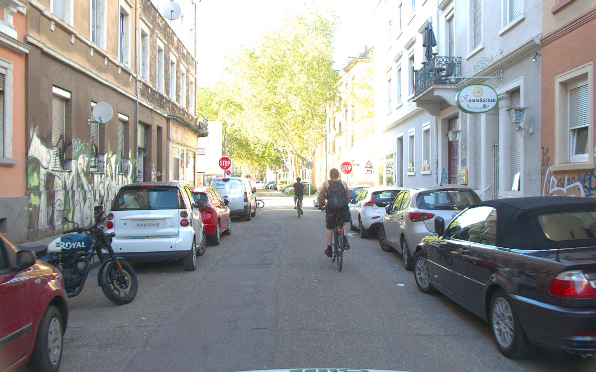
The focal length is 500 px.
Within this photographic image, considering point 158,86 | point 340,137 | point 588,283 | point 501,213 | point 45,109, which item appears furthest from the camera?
point 340,137

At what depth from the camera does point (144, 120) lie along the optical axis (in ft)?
67.7

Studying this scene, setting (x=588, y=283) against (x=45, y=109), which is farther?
(x=45, y=109)

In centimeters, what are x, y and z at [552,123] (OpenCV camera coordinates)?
(559, -127, 1124)

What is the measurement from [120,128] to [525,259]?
1655 centimetres

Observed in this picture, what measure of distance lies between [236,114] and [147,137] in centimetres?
5059

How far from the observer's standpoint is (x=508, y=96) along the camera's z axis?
44.9 ft

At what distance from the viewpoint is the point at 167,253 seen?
8.64 metres

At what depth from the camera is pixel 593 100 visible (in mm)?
9709

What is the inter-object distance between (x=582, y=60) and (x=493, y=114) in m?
4.72

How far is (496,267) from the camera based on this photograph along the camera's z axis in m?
4.83

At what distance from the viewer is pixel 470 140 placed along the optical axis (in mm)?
16359

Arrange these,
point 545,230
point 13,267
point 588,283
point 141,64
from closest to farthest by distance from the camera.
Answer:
point 13,267 < point 588,283 < point 545,230 < point 141,64

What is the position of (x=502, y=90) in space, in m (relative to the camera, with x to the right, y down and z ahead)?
(5.49, -2.43, 13.79)

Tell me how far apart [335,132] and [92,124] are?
183ft

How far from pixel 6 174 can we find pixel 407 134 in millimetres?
18773

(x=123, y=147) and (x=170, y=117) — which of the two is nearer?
(x=123, y=147)

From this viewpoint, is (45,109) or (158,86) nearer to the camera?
(45,109)

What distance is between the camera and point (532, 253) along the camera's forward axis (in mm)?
4325

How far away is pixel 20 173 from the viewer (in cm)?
1122

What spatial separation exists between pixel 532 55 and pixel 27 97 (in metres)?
11.9

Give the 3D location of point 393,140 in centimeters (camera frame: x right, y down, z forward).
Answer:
(515, -230, 2849)

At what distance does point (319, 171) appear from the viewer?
68.5 meters
